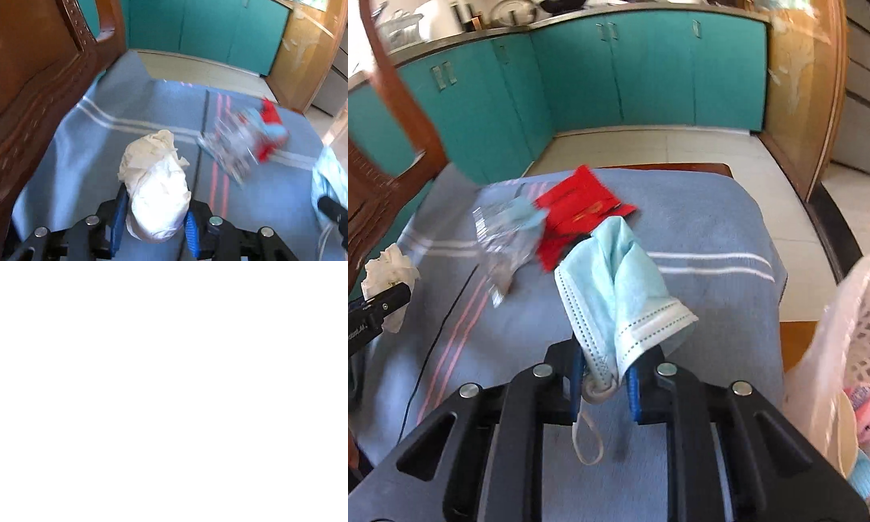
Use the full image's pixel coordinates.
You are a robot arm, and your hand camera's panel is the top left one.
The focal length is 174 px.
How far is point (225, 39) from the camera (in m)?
1.135
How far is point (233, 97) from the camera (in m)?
0.268
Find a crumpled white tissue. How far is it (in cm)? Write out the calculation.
Pixel: (157, 186)
Opposite edges: (127, 192), (186, 181)
Span in the image = √((186 - 127)² + (192 - 181)²) = 60 px
Actual span ≈ 3.4 cm
Depth = focal length · actual span / span in the image = 174 · 3.4 / 60 = 9.9 cm
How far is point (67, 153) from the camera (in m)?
0.194
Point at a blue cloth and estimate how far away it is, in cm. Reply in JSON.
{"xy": [69, 166], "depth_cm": 18.4}
